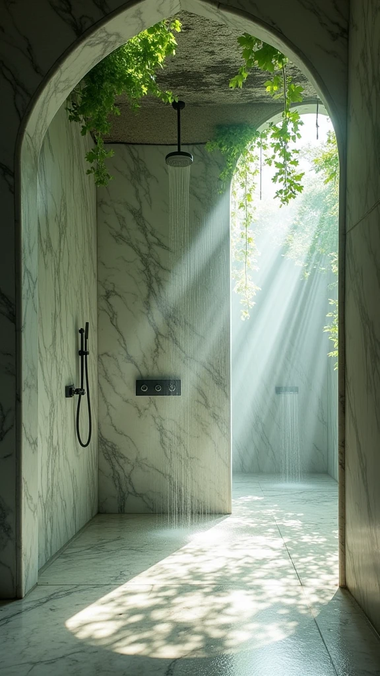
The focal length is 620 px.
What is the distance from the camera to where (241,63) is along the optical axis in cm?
396

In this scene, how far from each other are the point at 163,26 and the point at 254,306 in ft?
12.2

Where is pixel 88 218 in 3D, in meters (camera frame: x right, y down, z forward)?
(-0.73, -0.85, 4.41)

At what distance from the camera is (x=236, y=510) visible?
4.66 meters

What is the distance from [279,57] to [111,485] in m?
3.12

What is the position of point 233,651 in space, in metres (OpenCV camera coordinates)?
(0.16, 1.14, 2.23)

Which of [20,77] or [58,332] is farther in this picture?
[58,332]

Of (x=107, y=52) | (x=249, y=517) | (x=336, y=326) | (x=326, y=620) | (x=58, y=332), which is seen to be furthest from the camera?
(x=336, y=326)

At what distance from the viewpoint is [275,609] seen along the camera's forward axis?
2.64m

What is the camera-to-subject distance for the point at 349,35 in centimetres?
279

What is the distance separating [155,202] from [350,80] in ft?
7.01

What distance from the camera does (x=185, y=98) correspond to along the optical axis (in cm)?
448

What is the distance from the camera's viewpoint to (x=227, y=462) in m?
4.55

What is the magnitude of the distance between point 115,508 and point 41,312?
196cm

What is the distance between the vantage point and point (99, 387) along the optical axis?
466 cm

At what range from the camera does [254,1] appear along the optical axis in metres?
2.81

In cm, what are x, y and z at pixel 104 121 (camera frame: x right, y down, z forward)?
(-50, -126, 358)

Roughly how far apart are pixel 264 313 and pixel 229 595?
4.17m

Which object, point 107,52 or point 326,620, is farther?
point 107,52

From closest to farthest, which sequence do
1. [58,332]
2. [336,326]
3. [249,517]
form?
1. [58,332]
2. [249,517]
3. [336,326]

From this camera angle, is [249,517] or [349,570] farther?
[249,517]

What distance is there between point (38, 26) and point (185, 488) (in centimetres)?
314

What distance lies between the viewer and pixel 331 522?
4.29 metres
